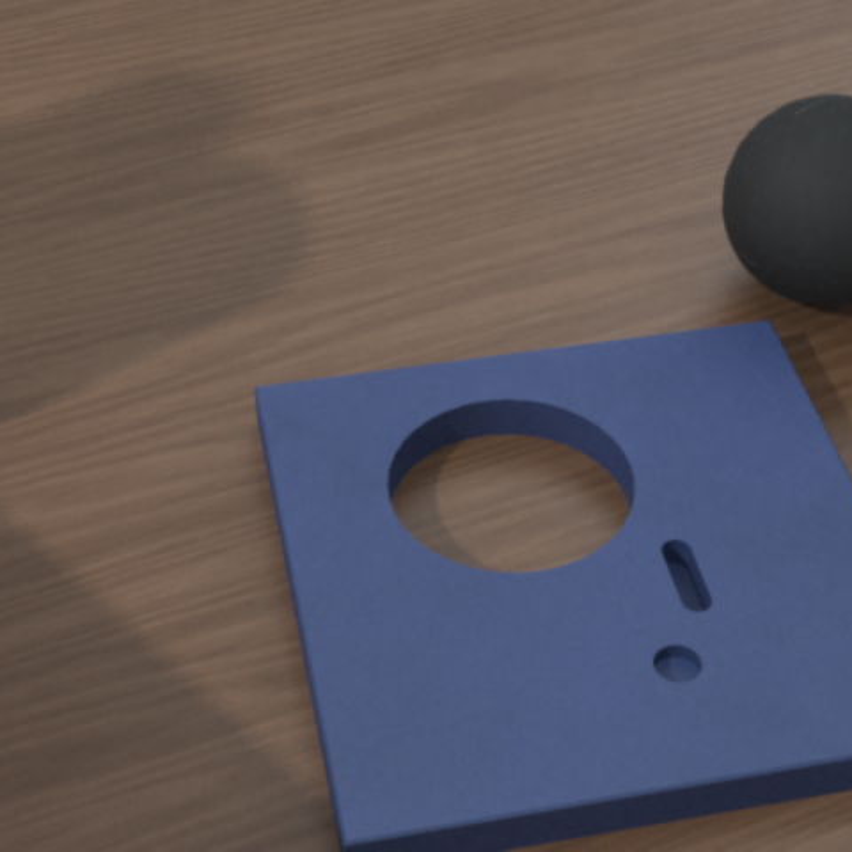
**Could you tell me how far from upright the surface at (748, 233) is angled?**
Roughly 0 deg

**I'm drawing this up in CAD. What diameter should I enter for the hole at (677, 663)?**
Roughly 0.8 centimeters

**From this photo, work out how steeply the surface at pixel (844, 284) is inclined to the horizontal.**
Roughly 74 deg

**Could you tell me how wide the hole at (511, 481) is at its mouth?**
Roughly 4.5 centimeters

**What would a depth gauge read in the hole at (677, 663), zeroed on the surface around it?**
Roughly 0.3 centimeters

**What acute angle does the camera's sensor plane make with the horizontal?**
Roughly 47 deg

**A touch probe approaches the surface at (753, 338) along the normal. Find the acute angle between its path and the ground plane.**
Roughly 90 deg

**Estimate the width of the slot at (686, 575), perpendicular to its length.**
Roughly 0.5 centimeters

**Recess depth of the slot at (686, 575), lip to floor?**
Roughly 0.6 centimeters

